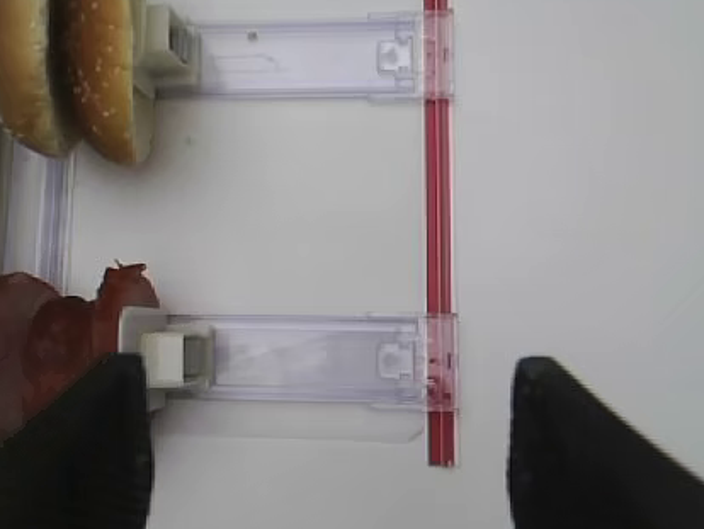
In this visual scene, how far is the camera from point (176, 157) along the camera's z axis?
35.2 centimetres

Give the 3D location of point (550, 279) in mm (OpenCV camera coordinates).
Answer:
(80, 6, 341)

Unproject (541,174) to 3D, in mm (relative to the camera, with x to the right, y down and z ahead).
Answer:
(79, -37, 344)

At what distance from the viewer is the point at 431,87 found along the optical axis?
1.146ft

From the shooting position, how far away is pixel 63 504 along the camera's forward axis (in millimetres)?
89

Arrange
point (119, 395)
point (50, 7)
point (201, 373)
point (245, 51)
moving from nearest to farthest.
point (119, 395), point (50, 7), point (201, 373), point (245, 51)

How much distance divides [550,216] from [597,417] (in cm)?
25.2

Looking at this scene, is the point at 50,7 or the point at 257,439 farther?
the point at 257,439

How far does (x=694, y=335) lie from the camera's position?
0.337 meters

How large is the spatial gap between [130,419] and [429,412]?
241mm

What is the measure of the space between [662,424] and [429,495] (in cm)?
9.5

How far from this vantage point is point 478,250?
0.343 m

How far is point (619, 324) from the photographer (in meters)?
0.339

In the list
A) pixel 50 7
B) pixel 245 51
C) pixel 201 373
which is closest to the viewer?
pixel 50 7

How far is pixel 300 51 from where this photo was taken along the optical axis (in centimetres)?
35.4

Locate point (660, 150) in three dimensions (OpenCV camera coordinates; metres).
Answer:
(0.127, -0.047, 0.343)

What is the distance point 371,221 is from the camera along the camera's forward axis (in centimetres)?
34.6

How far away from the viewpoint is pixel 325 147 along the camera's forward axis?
13.76 inches

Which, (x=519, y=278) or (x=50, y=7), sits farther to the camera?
(x=519, y=278)

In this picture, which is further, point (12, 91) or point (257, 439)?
point (257, 439)

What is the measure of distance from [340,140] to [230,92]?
5.3 cm

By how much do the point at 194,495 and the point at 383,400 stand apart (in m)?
0.085

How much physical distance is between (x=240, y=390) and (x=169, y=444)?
36 millimetres
